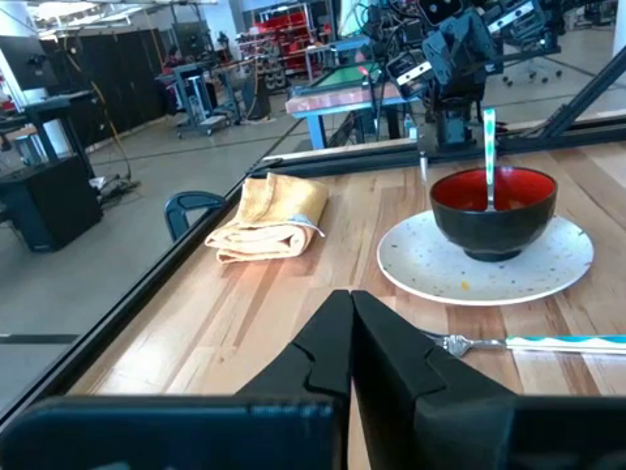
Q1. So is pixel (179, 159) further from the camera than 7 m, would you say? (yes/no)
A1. no

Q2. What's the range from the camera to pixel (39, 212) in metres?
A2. Depth: 3.1 m.

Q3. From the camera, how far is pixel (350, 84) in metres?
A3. It's roughly 1.8 m from the lens.

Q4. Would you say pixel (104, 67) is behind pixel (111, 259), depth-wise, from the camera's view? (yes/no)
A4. yes

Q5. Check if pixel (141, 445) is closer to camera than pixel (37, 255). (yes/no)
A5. yes

